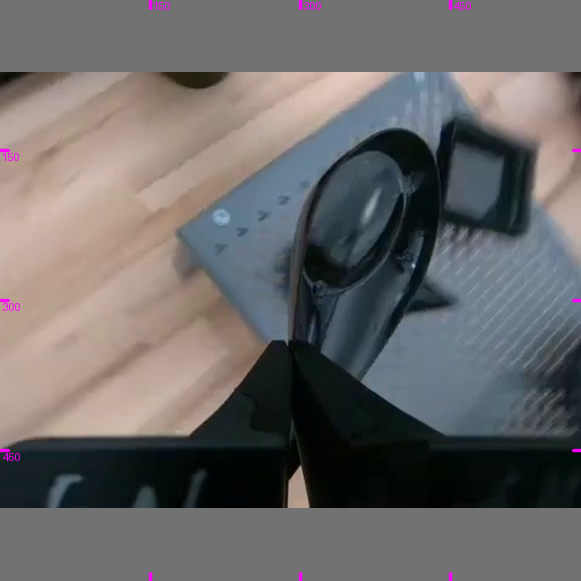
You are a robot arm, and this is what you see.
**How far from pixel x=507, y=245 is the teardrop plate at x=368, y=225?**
19.9 cm

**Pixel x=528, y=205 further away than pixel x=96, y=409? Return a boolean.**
false

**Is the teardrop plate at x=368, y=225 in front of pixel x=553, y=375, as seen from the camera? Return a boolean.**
true

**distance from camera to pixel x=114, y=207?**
32.5 cm

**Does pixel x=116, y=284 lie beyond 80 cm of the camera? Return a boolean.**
false

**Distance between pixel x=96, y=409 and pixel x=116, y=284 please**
10.4 cm

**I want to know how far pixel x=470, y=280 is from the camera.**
26.6 cm

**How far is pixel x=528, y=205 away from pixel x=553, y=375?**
11.6 cm

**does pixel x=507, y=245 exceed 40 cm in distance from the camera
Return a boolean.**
false

